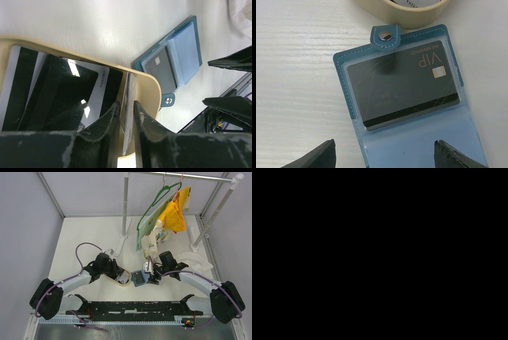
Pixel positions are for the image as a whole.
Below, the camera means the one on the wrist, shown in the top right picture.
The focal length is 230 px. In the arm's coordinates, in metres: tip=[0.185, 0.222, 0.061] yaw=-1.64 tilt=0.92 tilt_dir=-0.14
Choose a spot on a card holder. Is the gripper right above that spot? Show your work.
Card holder: at (412, 166)
Spot straight below the gripper: (380, 140)
Gap right in the picture ~ 0.028 m
Gap up in the picture ~ -0.021 m
Picture right, in the arm's axes = (cos(yaw), sin(yaw)) = (cos(-1.64), sin(-1.64)) = (-0.069, -0.998)
Picture up, in the arm's axes = (-sin(yaw), cos(yaw)) = (0.998, -0.069)
Move = gap right * picture right + gap up * picture up = 0.028 * (-0.069, -0.998) + (-0.021) * (0.998, -0.069) = (-0.023, -0.026) m
New position = tip + move = (0.185, 0.222) + (-0.023, -0.026) = (0.162, 0.196) m
Length of the move = sqrt((-0.023)**2 + (-0.026)**2) = 0.035 m
Lined up (within 0.02 m)? 0.035 >= 0.02, so no
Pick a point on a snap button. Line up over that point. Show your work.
Snap button: at (388, 36)
Spot straight below the gripper: (380, 140)
Gap right in the picture ~ 0.006 m
Gap up in the picture ~ 0.084 m
Picture right, in the arm's axes = (cos(yaw), sin(yaw)) = (cos(-1.64), sin(-1.64)) = (-0.069, -0.998)
Picture up, in the arm's axes = (-sin(yaw), cos(yaw)) = (0.998, -0.069)
Move = gap right * picture right + gap up * picture up = 0.006 * (-0.069, -0.998) + 0.084 * (0.998, -0.069) = (0.083, -0.012) m
New position = tip + move = (0.185, 0.222) + (0.083, -0.012) = (0.268, 0.210) m
Length of the move = sqrt(0.083**2 + (-0.012)**2) = 0.084 m
Lined up before the move (within 0.02 m)? 0.084 >= 0.02, so no
